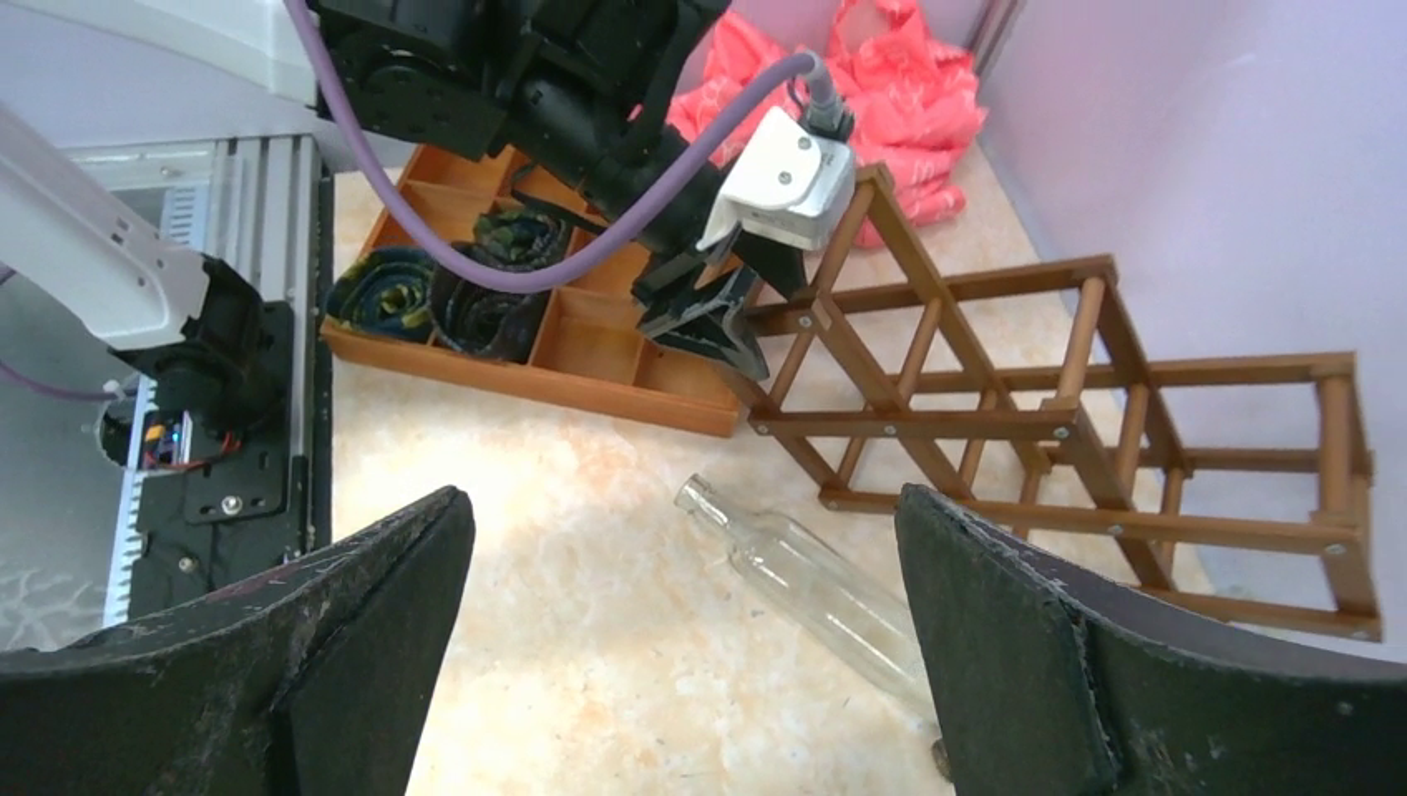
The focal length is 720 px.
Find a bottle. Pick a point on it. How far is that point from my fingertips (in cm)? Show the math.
Where the fingertips would meet: at (684, 501), depth ≈ 14.9 cm
Bottle: at (788, 564), depth ≈ 57.4 cm
Forward = object depth - fingertip depth = 57.4 - 14.9 = 42.5 cm
Right of the fingertips ≈ 7.2 cm
Down from the fingertips ≈ 10.9 cm
Straight-line distance = √(forward² + right² + down²) = √(42.5² + 7.2² + 10.9²) = 44.5 cm
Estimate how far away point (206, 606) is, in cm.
8.6
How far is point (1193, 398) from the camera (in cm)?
62.2
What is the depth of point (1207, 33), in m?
0.562
